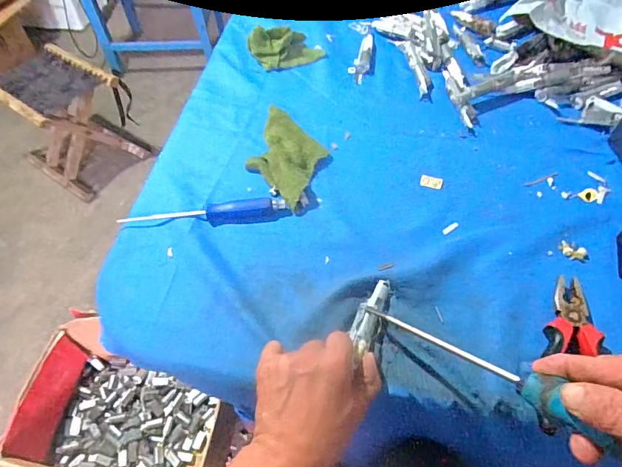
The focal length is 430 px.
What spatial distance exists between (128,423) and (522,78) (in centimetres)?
99.9

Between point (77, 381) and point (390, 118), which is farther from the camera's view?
point (77, 381)

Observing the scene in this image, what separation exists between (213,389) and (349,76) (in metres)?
0.501

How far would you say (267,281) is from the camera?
17.73 inches

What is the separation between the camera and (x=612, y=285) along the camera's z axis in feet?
1.432

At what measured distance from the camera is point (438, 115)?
2.000ft

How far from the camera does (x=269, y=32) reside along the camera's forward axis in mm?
680

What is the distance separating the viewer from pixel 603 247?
0.469m

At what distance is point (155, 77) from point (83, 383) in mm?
1378

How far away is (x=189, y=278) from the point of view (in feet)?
1.477

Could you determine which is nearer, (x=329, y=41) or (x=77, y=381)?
(x=329, y=41)

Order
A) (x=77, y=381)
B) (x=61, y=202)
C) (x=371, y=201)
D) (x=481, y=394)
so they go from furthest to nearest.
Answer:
(x=61, y=202) → (x=77, y=381) → (x=371, y=201) → (x=481, y=394)

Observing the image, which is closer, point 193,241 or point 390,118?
point 193,241

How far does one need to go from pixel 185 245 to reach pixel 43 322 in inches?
35.44

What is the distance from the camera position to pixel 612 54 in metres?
0.623

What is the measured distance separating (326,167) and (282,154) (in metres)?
0.059

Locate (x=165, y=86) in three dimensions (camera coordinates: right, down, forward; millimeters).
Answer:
(-603, -606, 1784)

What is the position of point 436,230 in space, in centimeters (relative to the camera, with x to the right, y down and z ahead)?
(14.2, -0.3, 48.7)

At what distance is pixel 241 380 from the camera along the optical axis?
0.400 m

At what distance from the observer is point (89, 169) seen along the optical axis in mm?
1441

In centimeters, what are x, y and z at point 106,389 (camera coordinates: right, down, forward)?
(-46.1, 35.1, 97.4)

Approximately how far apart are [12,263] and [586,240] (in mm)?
1372

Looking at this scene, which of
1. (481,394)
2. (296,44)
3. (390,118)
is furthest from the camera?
(296,44)
